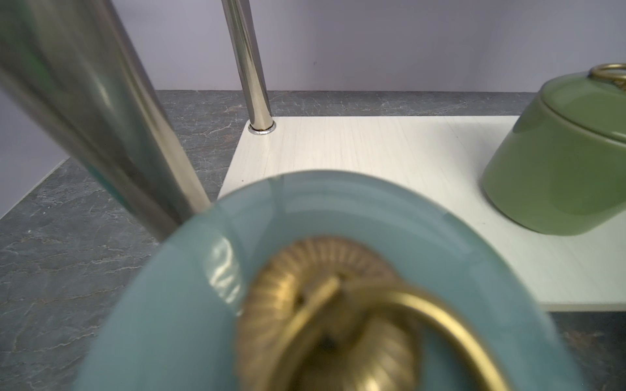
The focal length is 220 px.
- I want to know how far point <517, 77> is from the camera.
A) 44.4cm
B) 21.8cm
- A) 44.4cm
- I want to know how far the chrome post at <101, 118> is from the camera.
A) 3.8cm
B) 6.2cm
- B) 6.2cm
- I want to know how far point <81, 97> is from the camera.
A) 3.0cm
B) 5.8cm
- B) 5.8cm
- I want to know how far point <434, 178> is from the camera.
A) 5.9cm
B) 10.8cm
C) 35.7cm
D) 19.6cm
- D) 19.6cm
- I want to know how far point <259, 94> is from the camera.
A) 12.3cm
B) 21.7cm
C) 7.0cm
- B) 21.7cm
